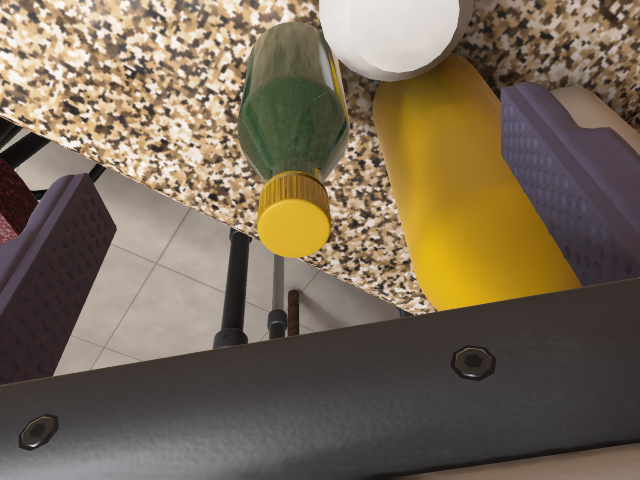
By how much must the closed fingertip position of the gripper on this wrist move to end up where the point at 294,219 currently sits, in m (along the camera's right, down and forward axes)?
(-0.004, 0.012, 0.083)

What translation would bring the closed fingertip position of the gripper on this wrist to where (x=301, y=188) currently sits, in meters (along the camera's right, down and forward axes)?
(-0.001, -0.001, 0.084)

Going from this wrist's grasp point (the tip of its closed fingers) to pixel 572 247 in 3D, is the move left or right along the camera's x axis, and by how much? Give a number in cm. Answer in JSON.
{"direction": "right", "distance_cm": 5.7}

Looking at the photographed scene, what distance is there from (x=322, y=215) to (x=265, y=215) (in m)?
0.02

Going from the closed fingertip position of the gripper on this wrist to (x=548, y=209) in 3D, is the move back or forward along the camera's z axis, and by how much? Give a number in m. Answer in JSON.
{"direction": "back", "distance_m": 0.033}

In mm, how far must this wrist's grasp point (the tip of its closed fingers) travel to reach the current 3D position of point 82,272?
62

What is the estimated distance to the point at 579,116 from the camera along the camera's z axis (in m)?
0.37

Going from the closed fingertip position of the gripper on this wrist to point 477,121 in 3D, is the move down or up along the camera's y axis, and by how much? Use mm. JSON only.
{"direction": "up", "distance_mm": 42}

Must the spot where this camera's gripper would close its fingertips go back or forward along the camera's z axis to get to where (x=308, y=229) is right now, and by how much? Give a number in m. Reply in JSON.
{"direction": "forward", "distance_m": 0.086}

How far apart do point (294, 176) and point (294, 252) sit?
0.03m

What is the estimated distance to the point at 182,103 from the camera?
0.41 metres

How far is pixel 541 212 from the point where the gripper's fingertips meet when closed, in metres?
0.06

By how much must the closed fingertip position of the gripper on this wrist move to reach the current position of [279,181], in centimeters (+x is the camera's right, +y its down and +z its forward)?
(-1.1, -0.4, 9.0)

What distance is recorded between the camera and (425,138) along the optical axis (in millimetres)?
303

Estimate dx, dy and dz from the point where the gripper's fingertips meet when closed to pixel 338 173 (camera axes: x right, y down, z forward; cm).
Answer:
(2.2, -3.3, 30.1)

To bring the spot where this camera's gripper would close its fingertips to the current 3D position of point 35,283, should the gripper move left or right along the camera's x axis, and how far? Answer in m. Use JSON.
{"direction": "left", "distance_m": 0.054}

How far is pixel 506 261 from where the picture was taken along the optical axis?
22.7 cm

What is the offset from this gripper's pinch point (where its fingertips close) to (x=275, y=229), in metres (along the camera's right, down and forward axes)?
(-0.012, 0.017, 0.086)

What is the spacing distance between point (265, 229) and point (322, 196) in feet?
0.10

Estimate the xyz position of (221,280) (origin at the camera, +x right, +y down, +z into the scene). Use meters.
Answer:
(-0.316, 0.130, 1.770)
